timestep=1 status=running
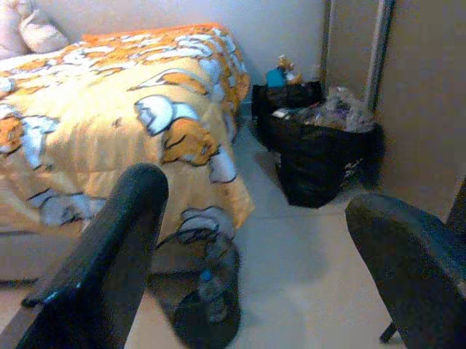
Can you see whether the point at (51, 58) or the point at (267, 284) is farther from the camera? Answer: The point at (51, 58)
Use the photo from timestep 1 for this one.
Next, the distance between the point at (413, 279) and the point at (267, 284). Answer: 96.9cm
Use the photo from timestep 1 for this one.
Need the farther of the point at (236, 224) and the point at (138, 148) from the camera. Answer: The point at (236, 224)
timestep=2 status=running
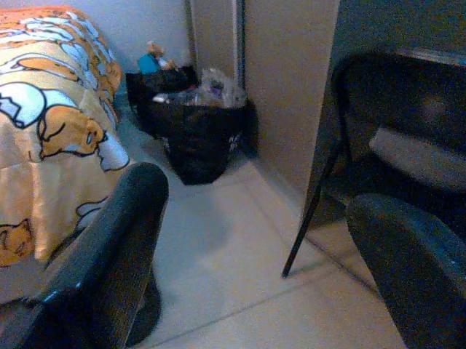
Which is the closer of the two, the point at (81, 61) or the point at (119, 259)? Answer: The point at (119, 259)
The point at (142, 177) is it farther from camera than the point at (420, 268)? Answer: Yes
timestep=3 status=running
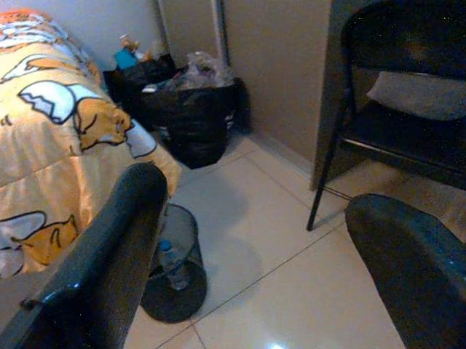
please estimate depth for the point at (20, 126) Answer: 60.8cm
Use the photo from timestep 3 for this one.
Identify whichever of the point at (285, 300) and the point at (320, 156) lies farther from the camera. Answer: The point at (320, 156)
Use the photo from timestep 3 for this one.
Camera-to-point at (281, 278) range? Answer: 91.6cm
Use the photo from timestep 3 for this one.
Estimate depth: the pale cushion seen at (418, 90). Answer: 76.0cm
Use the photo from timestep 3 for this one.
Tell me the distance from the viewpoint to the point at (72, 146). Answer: 65.0cm
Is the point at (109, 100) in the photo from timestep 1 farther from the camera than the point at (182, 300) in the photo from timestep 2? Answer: No
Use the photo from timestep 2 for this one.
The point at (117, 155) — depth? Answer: 76.6cm
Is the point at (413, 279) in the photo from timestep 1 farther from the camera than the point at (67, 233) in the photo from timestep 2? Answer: No
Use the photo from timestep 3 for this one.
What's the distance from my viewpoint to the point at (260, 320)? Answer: 82.7cm
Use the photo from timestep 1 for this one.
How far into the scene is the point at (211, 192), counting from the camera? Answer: 81.2cm
